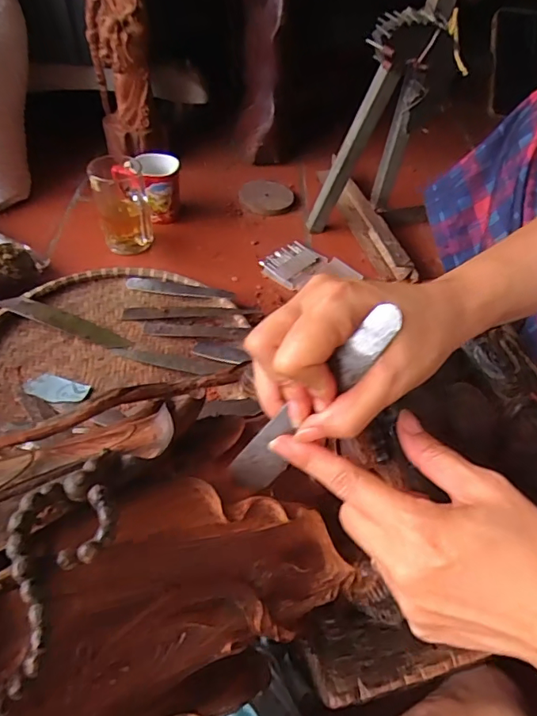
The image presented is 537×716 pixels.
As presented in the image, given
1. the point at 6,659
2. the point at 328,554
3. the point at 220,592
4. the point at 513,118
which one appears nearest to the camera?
the point at 6,659

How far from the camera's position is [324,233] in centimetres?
84.3

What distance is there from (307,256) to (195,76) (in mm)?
466

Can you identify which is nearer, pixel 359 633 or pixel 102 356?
pixel 359 633

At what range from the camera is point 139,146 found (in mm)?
935

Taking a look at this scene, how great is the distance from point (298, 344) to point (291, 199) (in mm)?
727

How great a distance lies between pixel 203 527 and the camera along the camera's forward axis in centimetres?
26.8

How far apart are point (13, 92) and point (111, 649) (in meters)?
0.931

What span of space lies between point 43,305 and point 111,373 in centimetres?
14.8

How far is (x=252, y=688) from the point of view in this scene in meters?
0.310

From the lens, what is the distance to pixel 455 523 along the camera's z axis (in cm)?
22.7

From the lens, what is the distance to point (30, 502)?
0.722 ft

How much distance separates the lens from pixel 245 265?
2.553ft

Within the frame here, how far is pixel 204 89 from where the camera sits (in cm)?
98.3

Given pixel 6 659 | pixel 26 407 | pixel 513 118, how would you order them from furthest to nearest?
pixel 26 407, pixel 513 118, pixel 6 659

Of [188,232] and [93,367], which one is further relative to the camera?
[188,232]

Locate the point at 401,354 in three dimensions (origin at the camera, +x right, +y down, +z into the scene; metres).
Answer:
(0.065, -0.002, 0.241)

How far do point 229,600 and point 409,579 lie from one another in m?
0.100

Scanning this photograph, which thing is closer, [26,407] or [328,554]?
[328,554]

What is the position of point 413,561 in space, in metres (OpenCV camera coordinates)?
(0.067, 0.094, 0.228)

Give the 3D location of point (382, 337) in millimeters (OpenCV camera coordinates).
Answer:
(56, -10, 240)

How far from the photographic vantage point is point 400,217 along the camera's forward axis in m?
0.837

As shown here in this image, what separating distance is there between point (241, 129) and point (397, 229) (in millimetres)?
370
